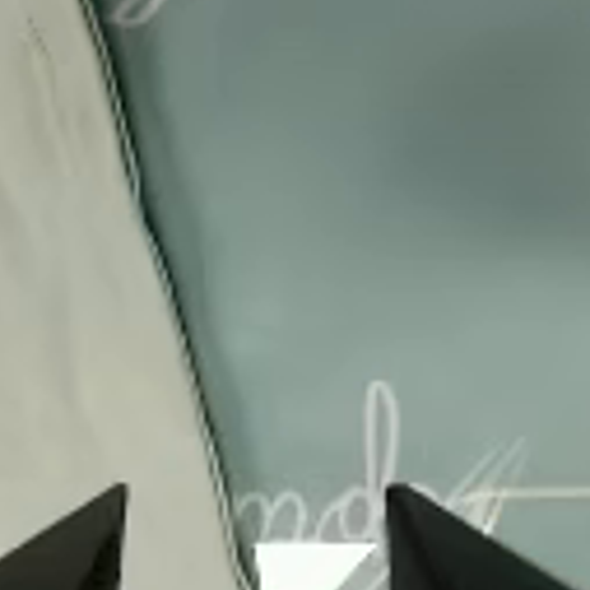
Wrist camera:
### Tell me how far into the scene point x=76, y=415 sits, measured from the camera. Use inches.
Somewhere near 12 in.

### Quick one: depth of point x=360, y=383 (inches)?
I'd say 9 in.

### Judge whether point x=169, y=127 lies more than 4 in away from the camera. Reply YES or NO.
YES.

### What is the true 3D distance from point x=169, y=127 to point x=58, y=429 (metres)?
Around 0.11 m.

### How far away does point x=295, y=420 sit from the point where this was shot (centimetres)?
Close to 25 cm.

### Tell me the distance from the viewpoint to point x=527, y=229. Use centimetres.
Depth: 20 cm.

